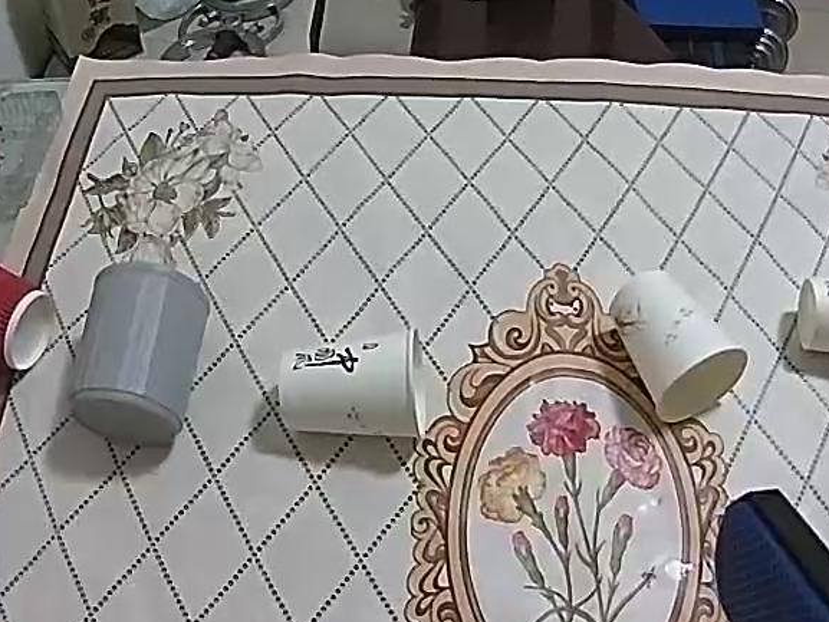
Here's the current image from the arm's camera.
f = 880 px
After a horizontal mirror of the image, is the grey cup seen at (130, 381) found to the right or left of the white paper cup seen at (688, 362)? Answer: right
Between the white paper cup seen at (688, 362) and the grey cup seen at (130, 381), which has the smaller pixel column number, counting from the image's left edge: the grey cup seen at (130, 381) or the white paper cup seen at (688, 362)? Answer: the grey cup
